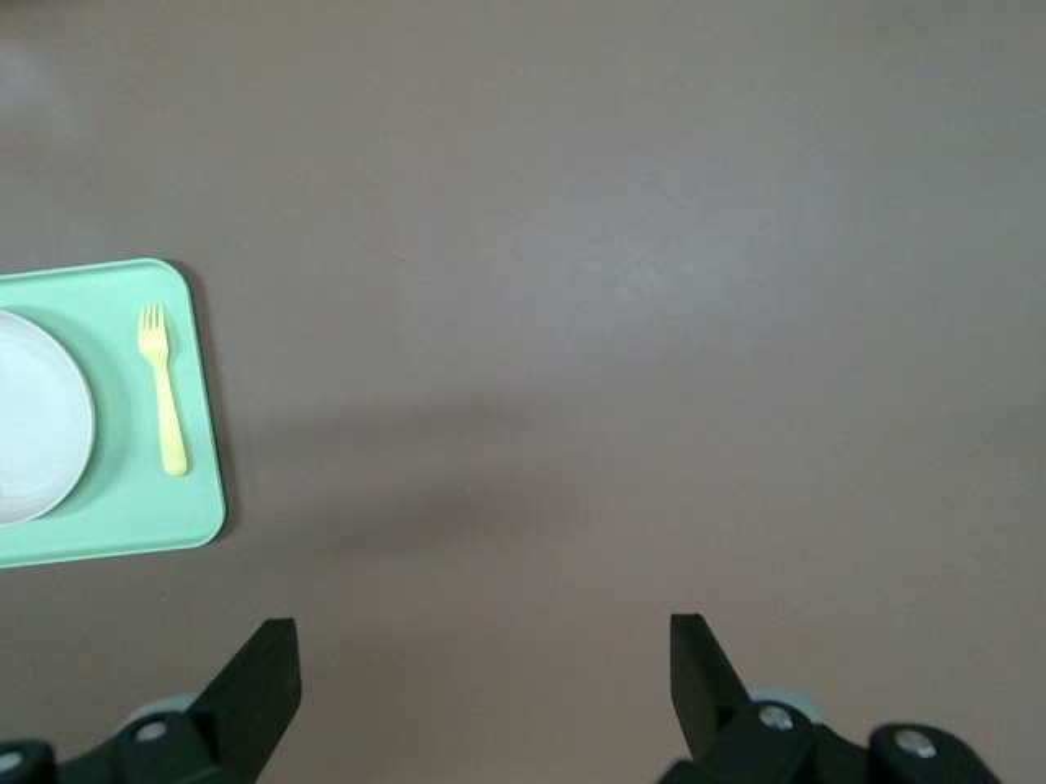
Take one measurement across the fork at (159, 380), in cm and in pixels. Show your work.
True span ~ 15.7 cm
Edge pixels: (147, 304), (174, 475)
Span in the image = sqrt((174 - 147)**2 + (475 - 304)**2) = 173 px
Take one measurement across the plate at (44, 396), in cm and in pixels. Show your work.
True span ~ 16.4 cm
Edge pixels: (47, 334), (47, 512)
Span in the image = 512 - 334 = 178 px
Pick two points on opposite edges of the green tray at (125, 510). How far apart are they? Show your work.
True span ~ 26.8 cm
Edge pixels: (84, 266), (114, 554)
Span in the image = sqrt((114 - 84)**2 + (554 - 266)**2) = 290 px
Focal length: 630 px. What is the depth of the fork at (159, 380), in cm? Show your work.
Depth = focal length * true span / span in the image = 630 * 15.7 / 173 = 57.2 cm
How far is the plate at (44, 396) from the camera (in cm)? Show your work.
Depth = focal length * true span / span in the image = 630 * 16.4 / 178 = 58.0 cm
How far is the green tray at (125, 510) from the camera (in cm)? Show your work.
Depth = focal length * true span / span in the image = 630 * 26.8 / 290 = 58.2 cm
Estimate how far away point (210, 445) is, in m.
0.578
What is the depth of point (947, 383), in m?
0.563
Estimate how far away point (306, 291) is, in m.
0.566
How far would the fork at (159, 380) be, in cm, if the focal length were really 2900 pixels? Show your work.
Depth = focal length * true span / span in the image = 2900 * 15.7 / 173 = 263.2 cm
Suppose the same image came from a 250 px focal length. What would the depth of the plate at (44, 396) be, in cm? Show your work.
Depth = focal length * true span / span in the image = 250 * 16.4 / 178 = 23.0 cm
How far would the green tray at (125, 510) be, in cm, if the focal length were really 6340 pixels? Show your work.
Depth = focal length * true span / span in the image = 6340 * 26.8 / 290 = 585.9 cm
